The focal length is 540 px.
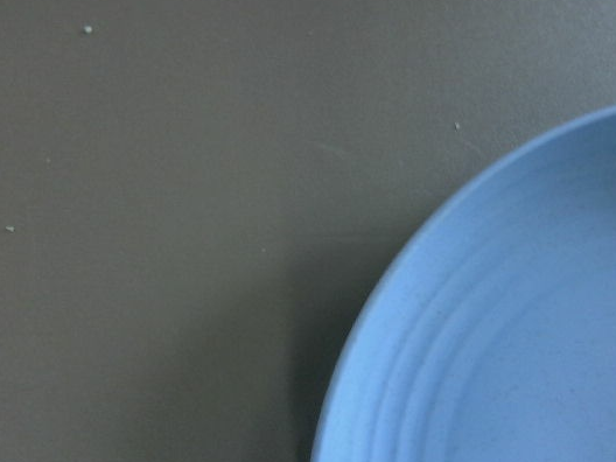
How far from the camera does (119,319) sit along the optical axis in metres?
0.159

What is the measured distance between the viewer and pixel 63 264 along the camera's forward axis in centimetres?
15.8

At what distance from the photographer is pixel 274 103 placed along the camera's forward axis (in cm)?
16.7

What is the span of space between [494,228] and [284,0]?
93 millimetres

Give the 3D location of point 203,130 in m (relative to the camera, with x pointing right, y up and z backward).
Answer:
(-0.032, 0.030, -0.164)

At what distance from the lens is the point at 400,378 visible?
157 mm

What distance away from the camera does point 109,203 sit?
16.0 centimetres

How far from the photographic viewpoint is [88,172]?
0.160 m

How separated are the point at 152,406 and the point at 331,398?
0.184ft

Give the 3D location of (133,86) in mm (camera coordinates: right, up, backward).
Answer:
(-52, 43, -162)

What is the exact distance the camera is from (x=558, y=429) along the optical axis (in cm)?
16.9

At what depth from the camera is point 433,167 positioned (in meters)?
0.172

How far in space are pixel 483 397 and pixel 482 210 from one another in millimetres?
59

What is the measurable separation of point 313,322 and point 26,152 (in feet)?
0.325

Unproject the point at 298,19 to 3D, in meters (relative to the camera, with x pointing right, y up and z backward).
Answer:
(-0.003, 0.065, -0.169)

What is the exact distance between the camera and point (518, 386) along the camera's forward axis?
0.168 m

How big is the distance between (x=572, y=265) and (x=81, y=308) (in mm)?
150

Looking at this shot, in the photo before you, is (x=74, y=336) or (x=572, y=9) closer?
(x=74, y=336)

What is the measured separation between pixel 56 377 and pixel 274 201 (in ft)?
0.272
